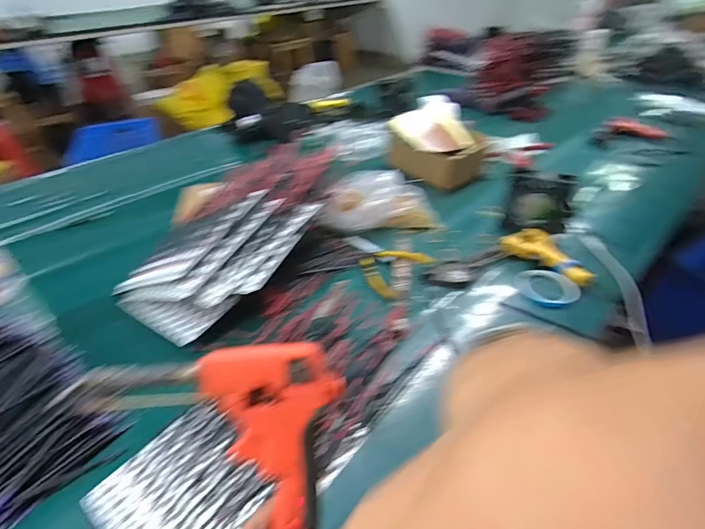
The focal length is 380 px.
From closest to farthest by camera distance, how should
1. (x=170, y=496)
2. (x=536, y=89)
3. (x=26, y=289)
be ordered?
(x=170, y=496) < (x=26, y=289) < (x=536, y=89)

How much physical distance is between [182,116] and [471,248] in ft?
7.087

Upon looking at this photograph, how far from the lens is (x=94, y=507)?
403 mm

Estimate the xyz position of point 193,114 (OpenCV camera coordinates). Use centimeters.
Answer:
(-94.6, -89.7, 229.3)

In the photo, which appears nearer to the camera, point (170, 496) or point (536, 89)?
point (170, 496)

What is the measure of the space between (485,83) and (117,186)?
129.0 cm

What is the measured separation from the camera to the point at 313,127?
1183 mm

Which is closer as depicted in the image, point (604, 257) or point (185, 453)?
point (185, 453)

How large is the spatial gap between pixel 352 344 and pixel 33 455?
389mm

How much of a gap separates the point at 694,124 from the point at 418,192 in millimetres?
1143

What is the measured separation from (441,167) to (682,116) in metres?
1.014

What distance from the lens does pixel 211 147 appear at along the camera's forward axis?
1188 mm

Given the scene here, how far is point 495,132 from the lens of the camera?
53.05 inches

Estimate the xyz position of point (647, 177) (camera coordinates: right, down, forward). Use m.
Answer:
(0.783, -0.231, 1.020)

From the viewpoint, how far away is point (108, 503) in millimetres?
405

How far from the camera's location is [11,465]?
16.36 inches

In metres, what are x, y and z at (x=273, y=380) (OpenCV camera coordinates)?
(-0.054, 0.079, 0.263)

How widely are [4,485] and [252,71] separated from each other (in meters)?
2.529

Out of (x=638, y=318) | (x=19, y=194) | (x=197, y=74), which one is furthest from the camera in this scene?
(x=197, y=74)

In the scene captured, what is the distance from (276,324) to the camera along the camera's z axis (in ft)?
1.911

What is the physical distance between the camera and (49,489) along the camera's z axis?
1.399 ft

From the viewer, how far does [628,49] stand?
146.6 centimetres

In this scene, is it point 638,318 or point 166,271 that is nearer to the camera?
point 166,271
